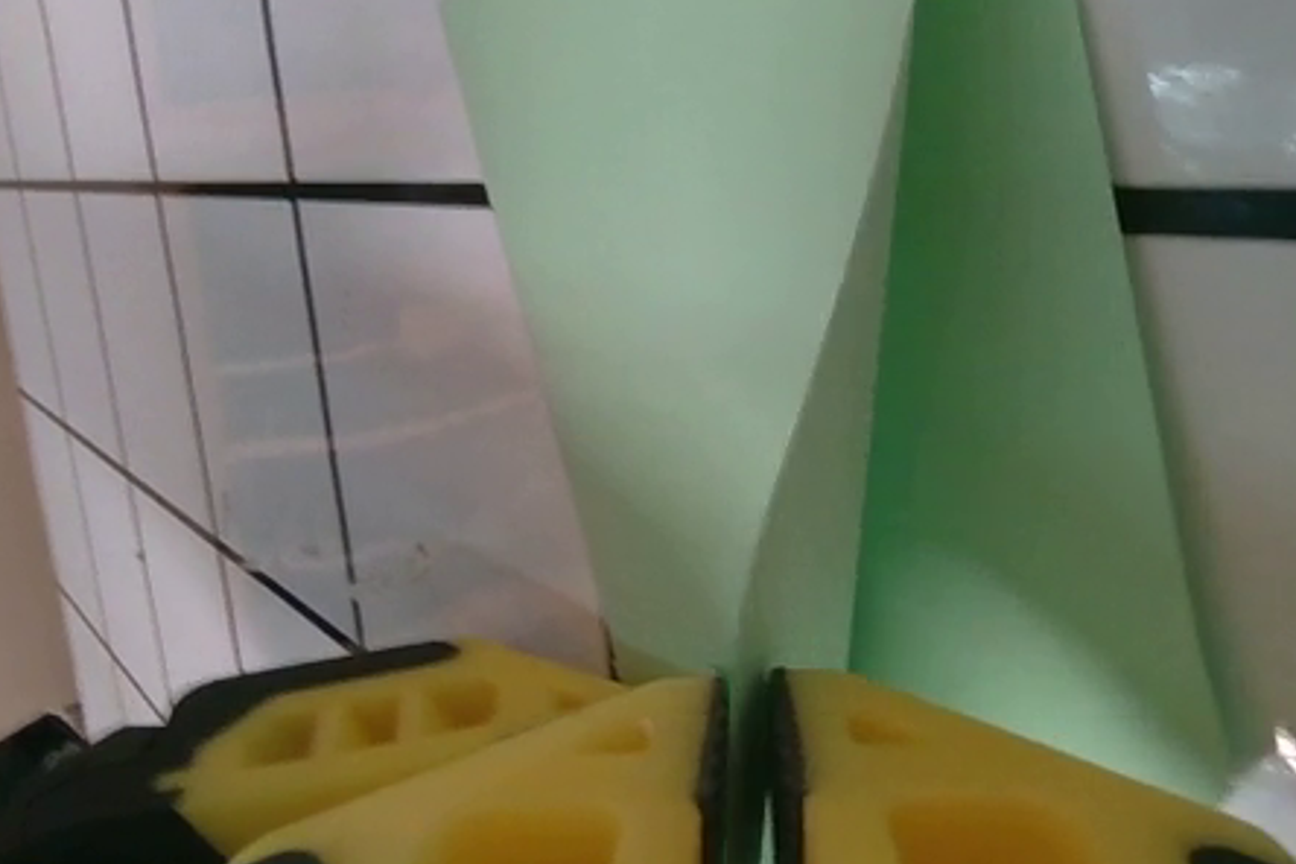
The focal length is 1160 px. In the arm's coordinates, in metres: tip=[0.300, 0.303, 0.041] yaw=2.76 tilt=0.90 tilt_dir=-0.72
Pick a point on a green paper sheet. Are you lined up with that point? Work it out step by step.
Green paper sheet: pixel (1023, 588)
Going straight down, the gripper lands at: (977, 623)
Error right in the picture ≈ 0.005 m
Error up in the picture ≈ 0.005 m
Picture right, in the arm's axes = (cos(yaw), sin(yaw)) = (cos(2.76), sin(2.76)) = (-0.928, 0.372)
Picture up, in the arm's axes = (-sin(yaw), cos(yaw)) = (-0.372, -0.928)
Move = error right × picture right + error up × picture up = 0.005 × (-0.928, 0.372) + 0.005 × (-0.372, -0.928) = (-0.007, -0.003) m
New position = tip + move = (0.300, 0.303) + (-0.007, -0.003) = (0.293, 0.300) m
Distance to move = √((-0.007)² + (-0.003)²) = 0.008 m
Lined up (within 0.02 m)? 0.008 < 0.02, so yes
